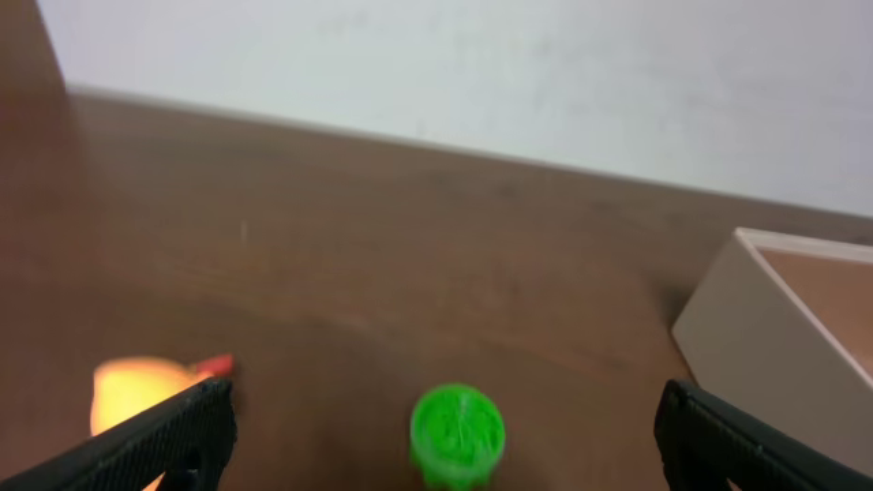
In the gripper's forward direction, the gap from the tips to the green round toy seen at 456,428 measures 3.9 in.
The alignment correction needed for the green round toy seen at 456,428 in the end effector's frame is 0.4 in to the right and 4.7 in down.
